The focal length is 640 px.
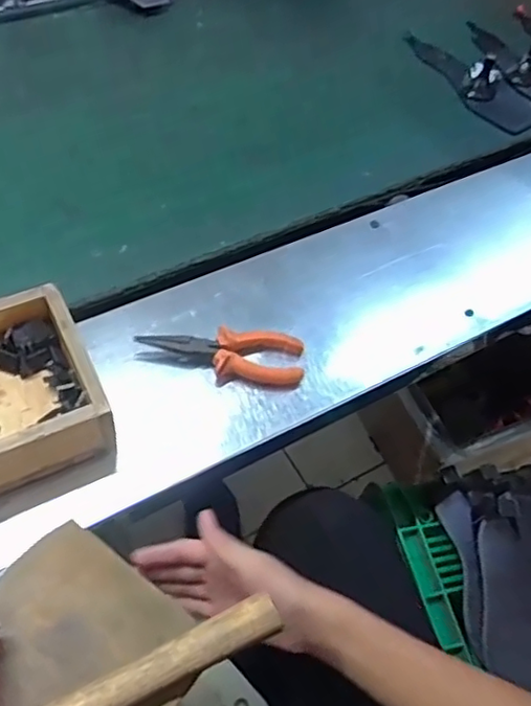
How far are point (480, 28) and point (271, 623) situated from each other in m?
1.000

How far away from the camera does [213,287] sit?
666 mm

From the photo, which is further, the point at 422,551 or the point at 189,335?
the point at 422,551

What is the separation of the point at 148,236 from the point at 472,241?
37.6 centimetres

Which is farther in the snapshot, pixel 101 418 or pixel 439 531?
pixel 439 531

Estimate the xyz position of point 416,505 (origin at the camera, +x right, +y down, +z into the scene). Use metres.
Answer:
(0.185, 0.188, 0.797)

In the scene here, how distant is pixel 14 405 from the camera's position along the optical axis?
553 millimetres

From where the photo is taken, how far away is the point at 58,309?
0.553m

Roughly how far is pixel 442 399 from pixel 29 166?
43.61 inches

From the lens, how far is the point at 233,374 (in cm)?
59.9

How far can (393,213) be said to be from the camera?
739 mm

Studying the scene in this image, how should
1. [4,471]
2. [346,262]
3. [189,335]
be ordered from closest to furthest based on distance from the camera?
[4,471], [189,335], [346,262]

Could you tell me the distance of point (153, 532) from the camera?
0.996 metres

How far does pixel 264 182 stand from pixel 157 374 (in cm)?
26.2

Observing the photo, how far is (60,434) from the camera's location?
19.62 inches

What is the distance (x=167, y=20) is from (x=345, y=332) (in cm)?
63.8

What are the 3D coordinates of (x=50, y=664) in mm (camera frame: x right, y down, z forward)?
(-144, 209, 423)

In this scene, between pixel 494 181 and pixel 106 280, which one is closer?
pixel 106 280

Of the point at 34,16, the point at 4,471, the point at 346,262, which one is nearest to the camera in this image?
the point at 4,471

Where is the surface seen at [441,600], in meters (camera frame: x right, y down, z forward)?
(0.196, 0.277, 0.725)

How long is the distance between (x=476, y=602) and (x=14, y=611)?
0.505 metres

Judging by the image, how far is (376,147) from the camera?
0.833 m

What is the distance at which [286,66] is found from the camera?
0.948 m
